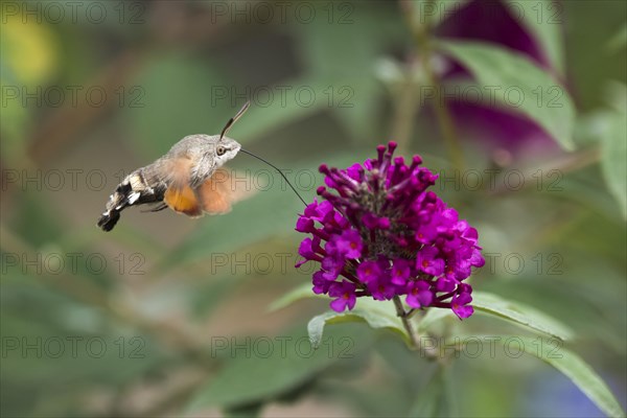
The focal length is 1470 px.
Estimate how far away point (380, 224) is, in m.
0.306
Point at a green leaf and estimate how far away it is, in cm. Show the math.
Location: (276, 368)
Edges: (188, 405), (366, 334)
Span in pixels = √((366 − 188)² + (405 − 334)²) = 192 px
Physical span ≈ 5.0 cm
Depth = focal length × physical span / span in pixels = 1470 × 5.0 / 192 = 38.3 cm
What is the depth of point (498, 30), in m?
0.503
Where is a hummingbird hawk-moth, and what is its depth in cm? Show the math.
Location: (182, 180)
Edges: (98, 219), (249, 153)
Span in pixels = √((249 − 98)² + (219 − 153)²) = 165 px
Physical span ≈ 3.8 cm
Depth = focal length × physical span / span in pixels = 1470 × 3.8 / 165 = 33.9 cm
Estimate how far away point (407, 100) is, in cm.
44.1
